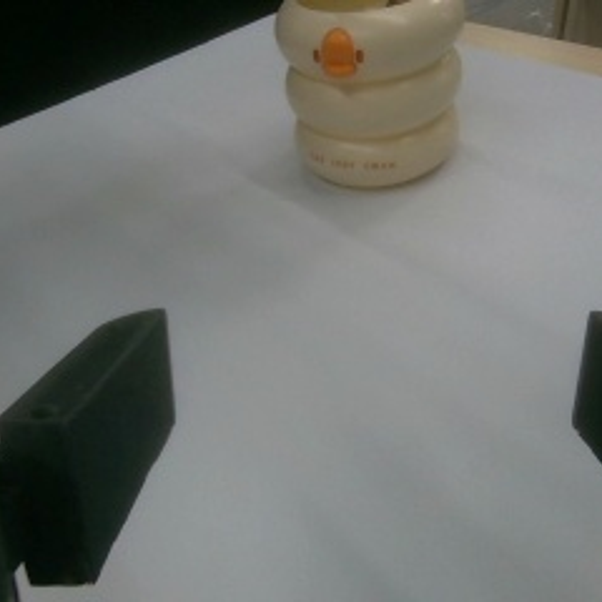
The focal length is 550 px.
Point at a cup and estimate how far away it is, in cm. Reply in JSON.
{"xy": [369, 96], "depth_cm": 28.2}
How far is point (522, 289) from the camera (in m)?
0.255
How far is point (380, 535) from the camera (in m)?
0.183
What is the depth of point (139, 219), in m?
0.334
